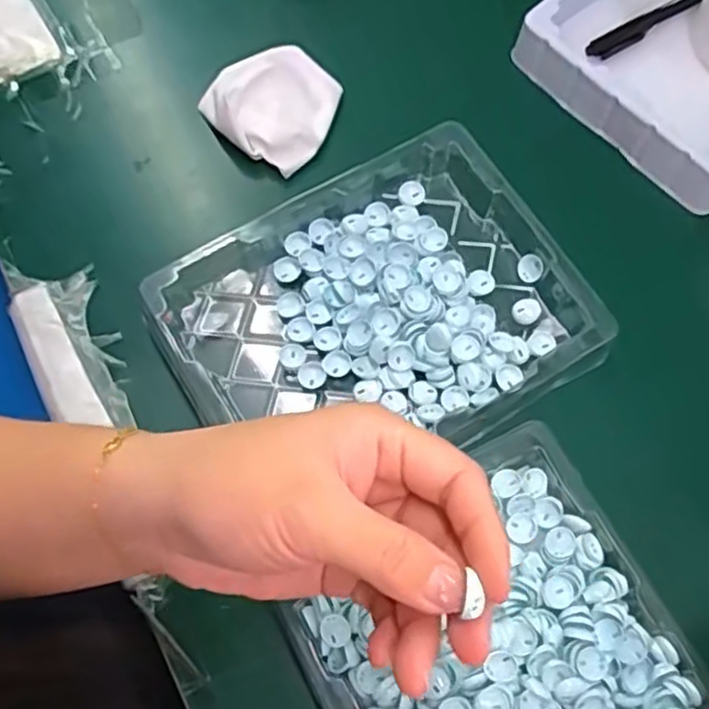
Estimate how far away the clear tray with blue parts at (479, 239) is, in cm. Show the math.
Edges: (198, 417), (550, 232)
Actual span ≈ 22.8 cm
Span in pixels = √((550 - 198)² + (417 - 232)²) = 398 px
Focal length ≈ 700 px
Distance = focal length · actual span / span in pixels = 700 · 22.8 / 398 = 40.1 cm
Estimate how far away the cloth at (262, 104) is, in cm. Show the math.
Edges: (220, 71), (320, 149)
Actual span ≈ 8.0 cm
Span in pixels = √((320 - 220)² + (149 - 71)²) = 127 px
Distance = focal length · actual span / span in pixels = 700 · 8.0 / 127 = 44.1 cm
